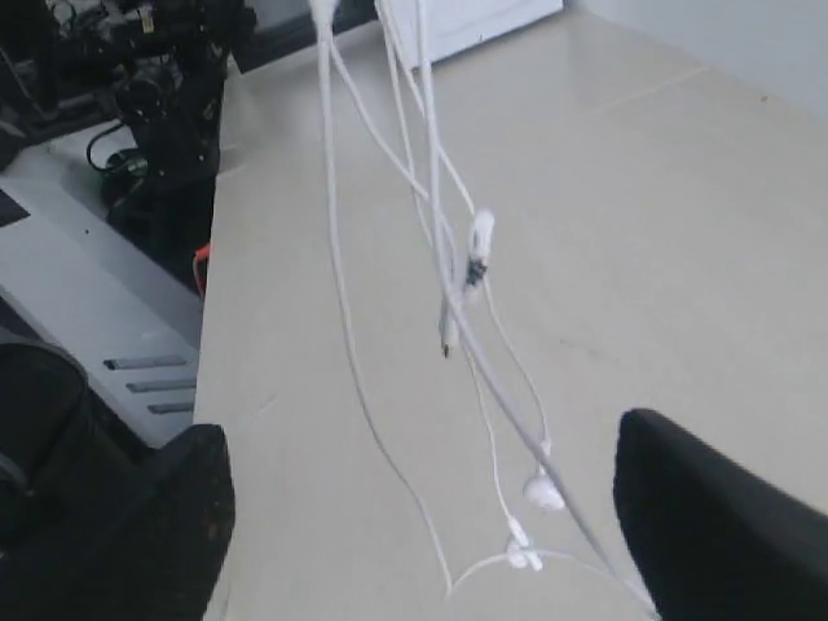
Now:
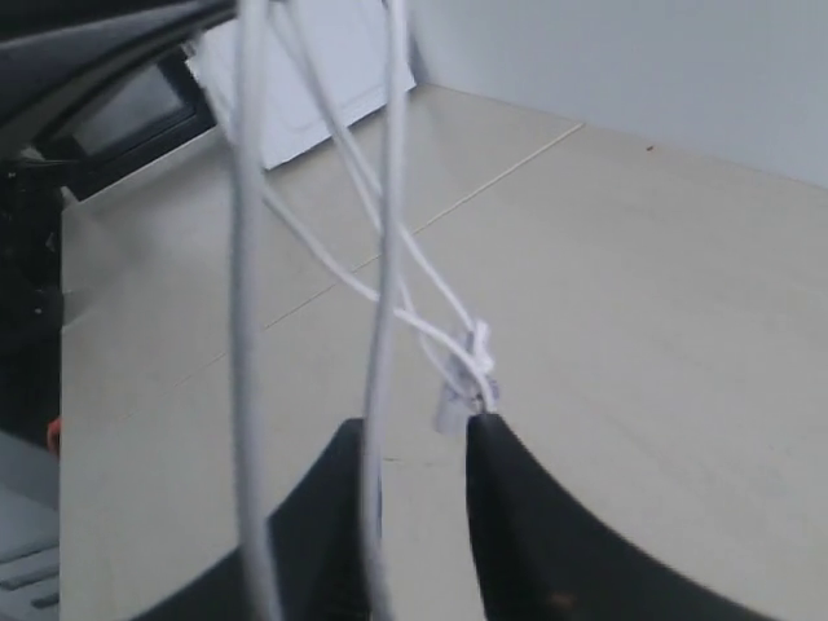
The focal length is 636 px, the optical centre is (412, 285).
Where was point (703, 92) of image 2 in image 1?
[822, 49]
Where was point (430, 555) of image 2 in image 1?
[479, 375]
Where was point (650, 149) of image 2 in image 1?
[764, 99]
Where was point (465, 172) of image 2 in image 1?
[585, 96]
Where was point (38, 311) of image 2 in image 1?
[201, 157]
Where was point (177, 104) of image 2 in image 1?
out of view
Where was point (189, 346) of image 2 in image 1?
[318, 205]
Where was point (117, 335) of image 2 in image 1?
[261, 188]
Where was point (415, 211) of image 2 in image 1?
[531, 124]
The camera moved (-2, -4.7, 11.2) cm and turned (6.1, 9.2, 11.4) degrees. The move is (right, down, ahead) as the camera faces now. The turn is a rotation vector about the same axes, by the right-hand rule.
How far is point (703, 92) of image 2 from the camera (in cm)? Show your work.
Same point in image 1: (822, 49)
Lens distortion: small
With the camera's turn undone = (822, 49) rotated by (-6.1, -9.2, -11.4) degrees = (638, 80)
Disparity in x = 638 - 703 = -65 px
Pixels from centre = 638 - 412 = 226 px
Depth = (focal length · move right - pixels from centre · move ahead) / disparity = (636 · (-2) - 226 · 11.2) / (-65) = (-1272 - 2531.2) / (-65) = -3803.2 / (-65) = 58.5 cm
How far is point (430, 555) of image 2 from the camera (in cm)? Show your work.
Same point in image 1: (479, 375)
Lens distortion: small
With the camera's turn undone = (479, 375) rotated by (-6.1, -9.2, -11.4) degrees = (401, 439)
Disparity in y = 439 - 555 = -116 px
Pixels from centre = 439 - 285 = 154 px
Depth = (focal length · move down - pixels from centre · move ahead) / disparity = (636 · (-4.7) - 154 · 11.2) / (-116) = (-2989.2 - 1724.8) / (-116) = -4714 / (-116) = 40.6 cm
